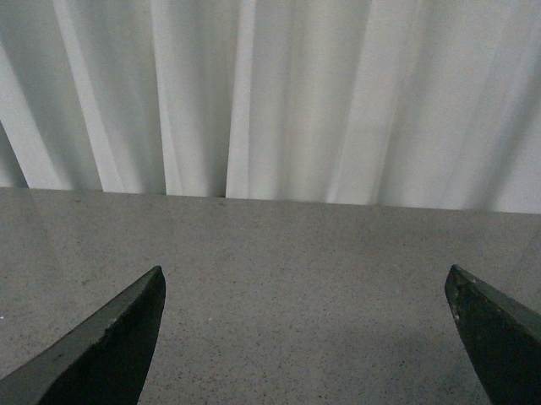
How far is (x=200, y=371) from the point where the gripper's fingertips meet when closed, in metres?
0.314

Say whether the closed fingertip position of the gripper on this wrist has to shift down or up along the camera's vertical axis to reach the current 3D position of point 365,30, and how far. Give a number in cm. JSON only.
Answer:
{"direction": "up", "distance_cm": 28.1}

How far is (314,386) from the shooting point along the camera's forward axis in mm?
350

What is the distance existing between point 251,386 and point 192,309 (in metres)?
0.130

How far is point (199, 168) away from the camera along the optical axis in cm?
64.6

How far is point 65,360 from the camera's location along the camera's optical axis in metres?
0.063

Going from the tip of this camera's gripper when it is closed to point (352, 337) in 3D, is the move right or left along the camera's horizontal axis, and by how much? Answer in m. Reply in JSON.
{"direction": "right", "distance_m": 0.090}

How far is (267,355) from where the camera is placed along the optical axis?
1.245 feet

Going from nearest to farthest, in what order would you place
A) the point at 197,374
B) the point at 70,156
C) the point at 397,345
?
the point at 197,374, the point at 397,345, the point at 70,156

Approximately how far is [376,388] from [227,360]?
0.161 meters

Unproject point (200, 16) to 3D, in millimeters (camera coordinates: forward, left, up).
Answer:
(512, 106, 293)

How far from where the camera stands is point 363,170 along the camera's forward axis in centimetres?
62.8

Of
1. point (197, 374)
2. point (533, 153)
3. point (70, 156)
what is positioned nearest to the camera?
point (197, 374)

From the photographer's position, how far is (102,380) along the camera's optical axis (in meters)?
0.069

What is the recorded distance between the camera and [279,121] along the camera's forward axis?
1.915 ft

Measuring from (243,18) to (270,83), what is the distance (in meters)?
0.103

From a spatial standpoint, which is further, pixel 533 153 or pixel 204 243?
pixel 533 153

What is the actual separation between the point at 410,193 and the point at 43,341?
2.051 feet

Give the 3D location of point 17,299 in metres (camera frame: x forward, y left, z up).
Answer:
(0.440, 0.333, -0.122)

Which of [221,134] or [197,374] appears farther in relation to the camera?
[221,134]

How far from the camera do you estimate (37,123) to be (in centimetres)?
60.2

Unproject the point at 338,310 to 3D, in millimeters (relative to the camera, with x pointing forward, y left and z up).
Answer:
(437, -89, -135)

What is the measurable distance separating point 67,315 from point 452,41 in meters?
0.657

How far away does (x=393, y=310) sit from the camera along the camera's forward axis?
441mm

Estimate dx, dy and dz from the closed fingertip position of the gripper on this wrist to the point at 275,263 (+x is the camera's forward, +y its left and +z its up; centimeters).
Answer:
(41.2, 0.0, -6.4)

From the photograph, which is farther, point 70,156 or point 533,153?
point 70,156

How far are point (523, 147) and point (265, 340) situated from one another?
554 mm
